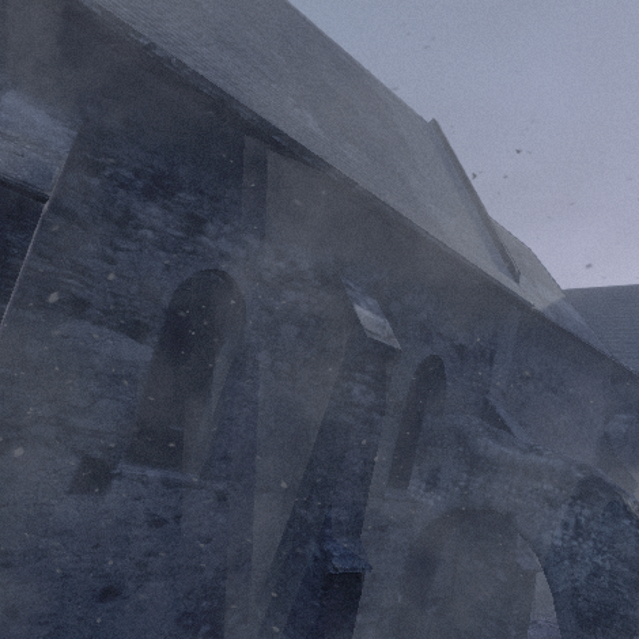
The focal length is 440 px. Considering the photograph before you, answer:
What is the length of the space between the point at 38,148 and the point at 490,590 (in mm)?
9128

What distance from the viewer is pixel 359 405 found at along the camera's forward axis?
5655mm

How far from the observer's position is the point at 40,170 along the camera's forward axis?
12.9ft

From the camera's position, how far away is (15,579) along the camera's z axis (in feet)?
14.8

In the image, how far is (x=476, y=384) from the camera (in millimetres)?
8679

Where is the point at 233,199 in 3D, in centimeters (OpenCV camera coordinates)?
(-111, -157, 595)

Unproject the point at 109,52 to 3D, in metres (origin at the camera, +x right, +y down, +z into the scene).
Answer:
(-2.31, -2.95, 5.22)

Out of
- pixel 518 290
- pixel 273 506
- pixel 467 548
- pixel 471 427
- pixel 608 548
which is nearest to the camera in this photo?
pixel 608 548

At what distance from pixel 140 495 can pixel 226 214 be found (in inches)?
143

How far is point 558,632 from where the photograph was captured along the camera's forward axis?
8.75 m

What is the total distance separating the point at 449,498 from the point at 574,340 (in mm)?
6662

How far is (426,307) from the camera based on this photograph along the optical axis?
791 centimetres

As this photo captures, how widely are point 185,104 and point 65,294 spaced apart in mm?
2719

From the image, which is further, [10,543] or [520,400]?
[520,400]

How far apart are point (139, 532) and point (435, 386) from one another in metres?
5.61

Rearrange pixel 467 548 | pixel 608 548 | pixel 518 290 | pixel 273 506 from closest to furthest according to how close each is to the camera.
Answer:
pixel 608 548 → pixel 273 506 → pixel 467 548 → pixel 518 290

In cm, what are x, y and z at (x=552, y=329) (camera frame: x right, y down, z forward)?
(613, 28, 1098)

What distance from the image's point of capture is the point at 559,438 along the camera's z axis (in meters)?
11.2

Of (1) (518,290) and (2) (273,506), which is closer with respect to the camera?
(2) (273,506)

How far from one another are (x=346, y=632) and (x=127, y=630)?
101 inches

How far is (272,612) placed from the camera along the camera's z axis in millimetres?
5525

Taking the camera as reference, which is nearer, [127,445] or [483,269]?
[127,445]

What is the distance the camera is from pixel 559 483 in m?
5.65
